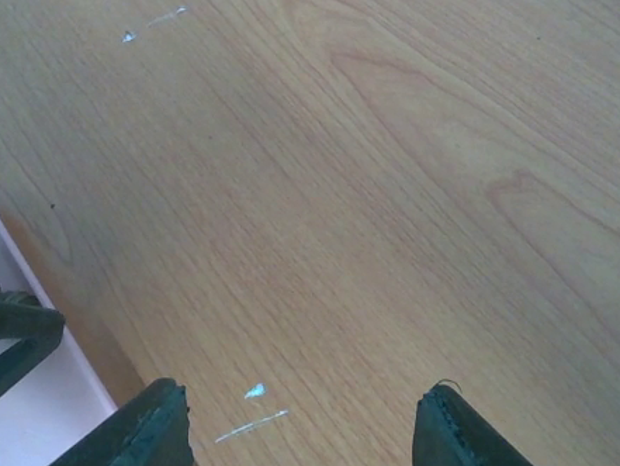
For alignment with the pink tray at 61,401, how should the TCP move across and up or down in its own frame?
left 10.0 centimeters, then down 9.2 centimeters

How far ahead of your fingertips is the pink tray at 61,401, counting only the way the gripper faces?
9.6 centimeters

